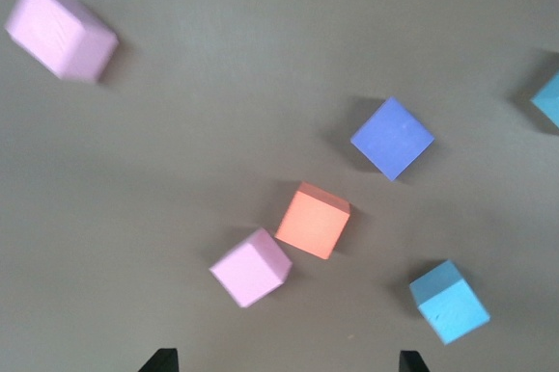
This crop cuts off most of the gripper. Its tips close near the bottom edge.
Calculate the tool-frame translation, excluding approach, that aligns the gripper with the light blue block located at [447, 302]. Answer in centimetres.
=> Move 16.2 cm to the right and 4.2 cm down.
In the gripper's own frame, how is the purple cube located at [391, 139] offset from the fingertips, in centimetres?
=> The fingertips will meet the purple cube located at [391, 139] after a gripper-frame move of 9.0 cm to the right, 13.4 cm up and 22.7 cm forward.
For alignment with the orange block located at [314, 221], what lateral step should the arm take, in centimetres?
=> It's 1.2 cm to the right.
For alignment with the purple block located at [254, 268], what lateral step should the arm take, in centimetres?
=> It's 5.6 cm to the left.
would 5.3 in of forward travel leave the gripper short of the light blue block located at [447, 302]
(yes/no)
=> Yes
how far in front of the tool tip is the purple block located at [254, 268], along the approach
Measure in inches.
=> About 10.4 in, forward only.
